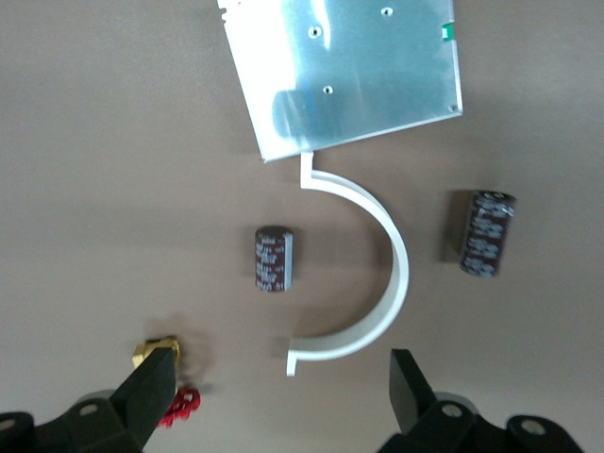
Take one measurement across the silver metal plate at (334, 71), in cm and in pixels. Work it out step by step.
Actual span: about 13.0 cm
Endpoints: (241, 80), (457, 59)
Apparent span = sqrt((457 - 241)^2 + (80 - 59)^2) = 217 px
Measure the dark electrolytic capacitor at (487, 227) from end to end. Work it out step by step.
Actual span: about 6.5 cm
Endpoints: (477, 276), (496, 192)
Apparent span = sqrt((496 - 477)^2 + (276 - 192)^2) = 86 px
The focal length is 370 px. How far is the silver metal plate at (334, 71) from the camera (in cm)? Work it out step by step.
Distance from the camera = focal length * actual span / apparent span = 370 * 13.0 / 217 = 22.2 cm
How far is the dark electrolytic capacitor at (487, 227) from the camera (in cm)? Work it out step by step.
Distance from the camera = focal length * actual span / apparent span = 370 * 6.5 / 86 = 28.0 cm
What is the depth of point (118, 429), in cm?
9.1
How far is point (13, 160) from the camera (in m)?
0.285
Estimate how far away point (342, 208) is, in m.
0.293
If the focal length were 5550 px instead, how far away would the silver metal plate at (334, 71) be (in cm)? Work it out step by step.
Distance from the camera = focal length * actual span / apparent span = 5550 * 13.0 / 217 = 332.5 cm
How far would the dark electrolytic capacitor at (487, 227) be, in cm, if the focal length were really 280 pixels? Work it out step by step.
Distance from the camera = focal length * actual span / apparent span = 280 * 6.5 / 86 = 21.2 cm
